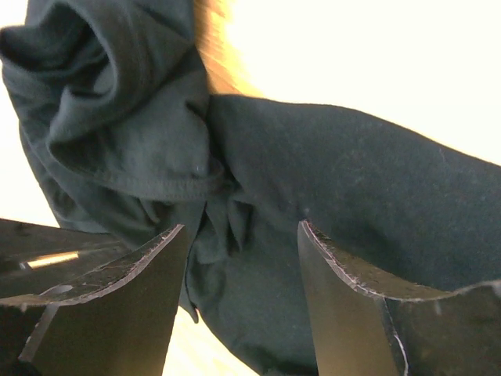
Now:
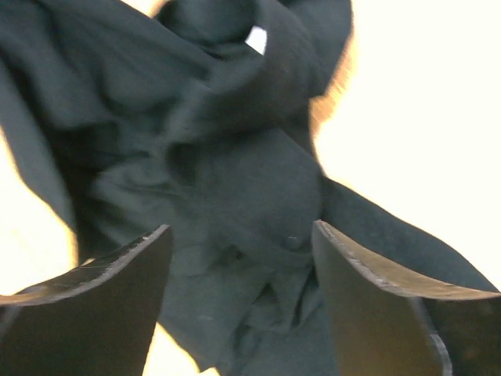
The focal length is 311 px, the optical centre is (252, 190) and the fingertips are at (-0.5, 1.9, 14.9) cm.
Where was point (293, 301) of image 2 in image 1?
[223, 224]
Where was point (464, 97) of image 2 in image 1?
out of view
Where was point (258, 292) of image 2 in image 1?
[197, 227]
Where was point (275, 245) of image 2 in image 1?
[185, 180]
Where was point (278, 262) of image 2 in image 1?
[197, 194]
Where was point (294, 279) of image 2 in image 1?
[218, 202]
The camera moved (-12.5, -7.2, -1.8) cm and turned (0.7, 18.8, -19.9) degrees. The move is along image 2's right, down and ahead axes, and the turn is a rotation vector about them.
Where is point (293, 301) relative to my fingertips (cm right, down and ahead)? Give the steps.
In image 1: (223, 224)
Lens distortion: small
With the camera's turn undone = (223, 224) rotated by (-0.7, -18.8, 19.9) degrees = (103, 199)
Parallax in x = 103 - 293 = -190 px
Pixels from centre = 103 - 252 = -149 px
Depth = (focal length * move right - pixels from centre * move ahead) / parallax = (311 * (-12.5) - (-149) * (-1.8)) / (-190) = (-3887.5 - 268.2) / (-190) = -4155.7 / (-190) = 21.9 cm
Right of the camera = (x - centre x) * depth / focal length = (293 - 252) * 21.9 / 311 = 2.9 cm
Down from the camera = (y - centre y) * depth / focal length = (301 - 190) * 21.9 / 311 = 7.8 cm
Offset = (right, down, depth) - fingertips = (2.9, 7.8, 21.9) - (-0.5, 1.9, 14.9) = (3.4, 5.9, 7.0) cm
If I closed now, would that point be between the fingertips? no
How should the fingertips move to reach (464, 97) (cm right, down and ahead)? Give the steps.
In image 1: out of view, so can't triangulate
Depth ≈ 19.8 cm
Right of the camera ≈ 13.8 cm
Down from the camera ≈ -6.0 cm
Offset = (right, down, depth) - fingertips = (13.8, -6.0, 19.8) - (-0.5, 1.9, 14.9) = (14.3, -7.9, 4.9) cm
If I closed now, would that point be between the fingertips? no
